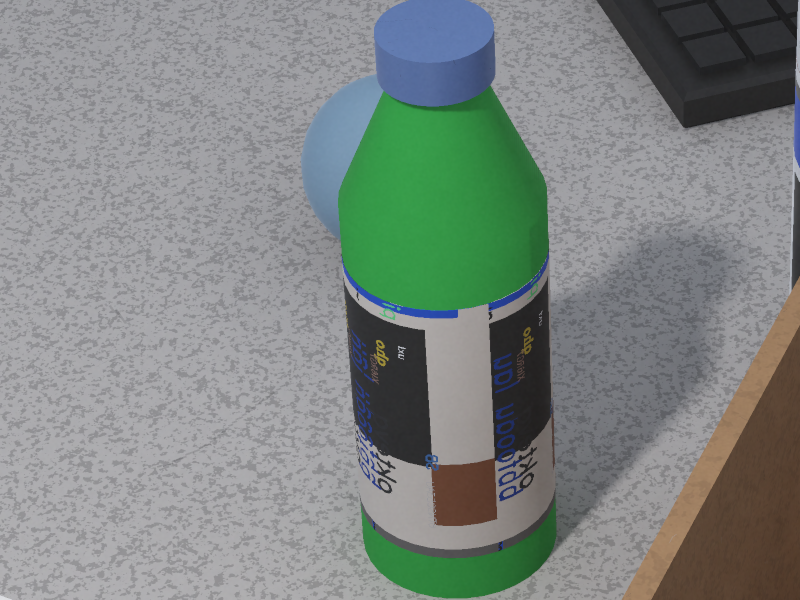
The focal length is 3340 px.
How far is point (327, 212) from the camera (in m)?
1.013
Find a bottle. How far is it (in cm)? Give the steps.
Position in the image: (448, 315)
Endpoints: (345, 302), (549, 295)
Apparent size = √((549 − 345)² + (302 − 295)²) = 204 px
Physical size ≈ 5.3 cm
Depth = focal length × physical size ÷ apparent size = 3340 × 5.3 ÷ 204 = 86.8 cm
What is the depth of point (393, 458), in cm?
88.9
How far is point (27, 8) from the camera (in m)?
1.159
